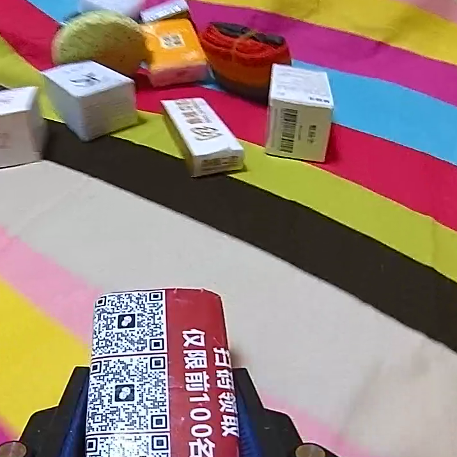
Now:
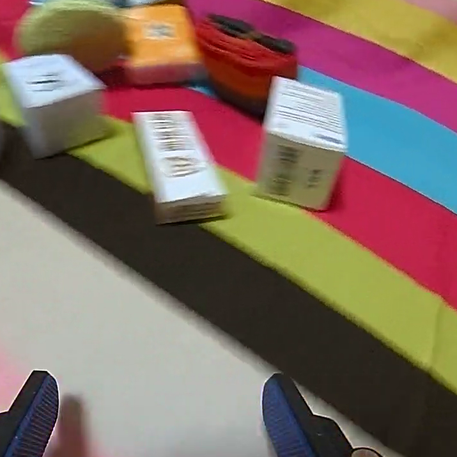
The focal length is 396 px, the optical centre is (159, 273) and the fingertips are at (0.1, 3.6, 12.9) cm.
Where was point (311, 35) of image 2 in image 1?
[299, 33]
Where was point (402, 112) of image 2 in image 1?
[383, 85]
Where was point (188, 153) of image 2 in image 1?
[210, 124]
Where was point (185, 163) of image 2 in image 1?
[208, 131]
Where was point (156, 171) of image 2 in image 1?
[186, 137]
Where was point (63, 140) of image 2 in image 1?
[103, 126]
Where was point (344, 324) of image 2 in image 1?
[354, 237]
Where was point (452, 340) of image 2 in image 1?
[449, 249]
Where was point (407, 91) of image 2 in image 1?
[385, 69]
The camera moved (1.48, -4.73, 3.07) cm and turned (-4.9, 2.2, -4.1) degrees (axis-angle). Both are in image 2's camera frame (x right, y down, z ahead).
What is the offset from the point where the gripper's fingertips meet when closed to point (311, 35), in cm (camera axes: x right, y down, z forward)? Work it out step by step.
Same point in image 1: (299, 33)
Lens distortion: too large to triangulate
Depth by eye ≈ 23.5 cm
Right of the camera ≈ 11.1 cm
Down from the camera ≈ -17.4 cm
Offset = (right, down, depth) - fingertips = (11.1, -17.4, 23.5) - (0.1, 3.6, 12.9) = (11.0, -21.0, 10.6) cm
Between the fingers? no
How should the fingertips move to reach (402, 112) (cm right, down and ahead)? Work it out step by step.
Same point in image 1: (383, 85)
Lens distortion: too large to triangulate
Depth by eye ≈ 21.1 cm
Right of the camera ≈ 16.2 cm
Down from the camera ≈ -10.8 cm
Offset = (right, down, depth) - fingertips = (16.2, -10.8, 21.1) - (0.1, 3.6, 12.9) = (16.1, -14.4, 8.2) cm
Between the fingers? no
